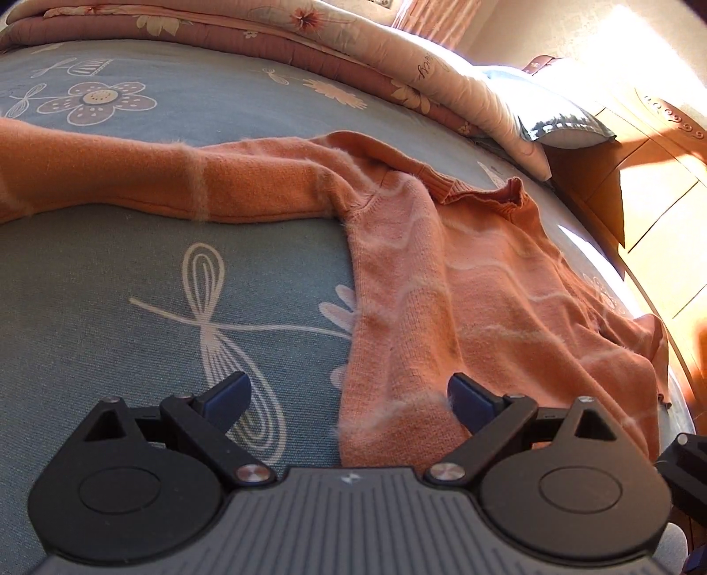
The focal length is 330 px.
Which lies at the greater depth: the orange sweater at pixel (464, 287) or point (193, 302)?
Answer: The orange sweater at pixel (464, 287) is the more distant one.
Which lies at the greater depth: point (350, 368) or point (352, 157)?
Answer: Point (352, 157) is the more distant one.
Which lies at the greater depth: point (546, 336) or the blue flower-print bed at pixel (132, 275)?
Answer: Point (546, 336) is the more distant one.
Which lies at the greater depth: point (297, 171) or point (107, 89)?
Answer: Point (107, 89) is the more distant one.
Depth of point (114, 82) from the viewer? I need it in centimetres.
Answer: Somewhere near 30.9 centimetres.
distance from point (193, 302) to the orange sweater at pixel (464, 287)? I need it in centimetres.
Answer: Estimated: 22.1 centimetres.
Point (114, 82) to the blue flower-print bed at pixel (132, 275), how far? I need it in centimetres.
Answer: They're about 40.1 centimetres apart.
